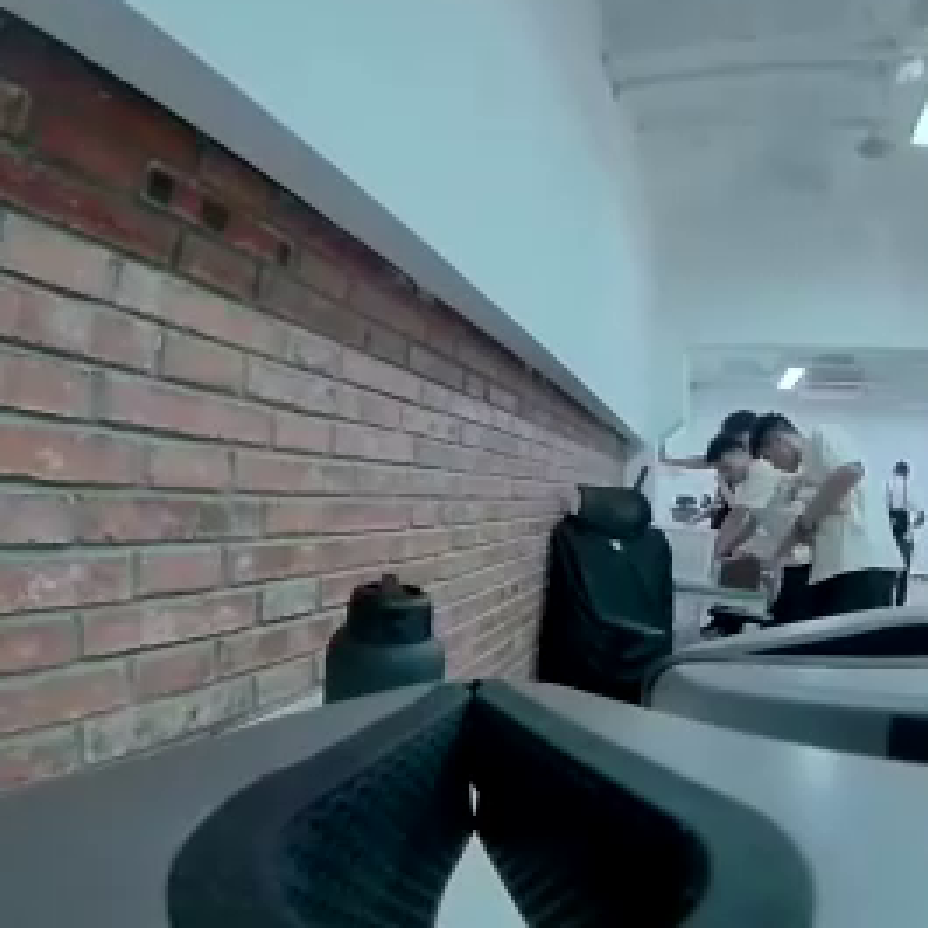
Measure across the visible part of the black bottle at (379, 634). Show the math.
True size ~ 11.5 cm
Edge pixels: (330, 645), (433, 624)
Size in the image = sqrt((433 - 330)**2 + (645 - 624)**2) = 105 px
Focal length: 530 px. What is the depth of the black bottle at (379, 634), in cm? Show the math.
Depth = focal length * true size / size in the image = 530 * 11.5 / 105 = 58.0 cm
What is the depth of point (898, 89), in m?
1.79
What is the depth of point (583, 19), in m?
1.52
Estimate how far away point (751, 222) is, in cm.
321.0
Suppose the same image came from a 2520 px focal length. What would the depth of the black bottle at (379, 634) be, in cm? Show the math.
Depth = focal length * true size / size in the image = 2520 * 11.5 / 105 = 276.0 cm
